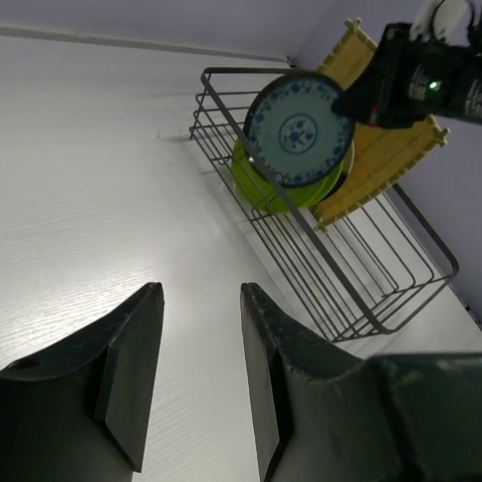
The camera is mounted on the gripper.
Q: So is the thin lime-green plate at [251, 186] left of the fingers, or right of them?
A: Right
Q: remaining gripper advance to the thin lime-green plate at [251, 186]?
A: 344 mm
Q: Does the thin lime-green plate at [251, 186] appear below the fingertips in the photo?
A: No
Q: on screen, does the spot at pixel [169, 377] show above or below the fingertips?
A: Below
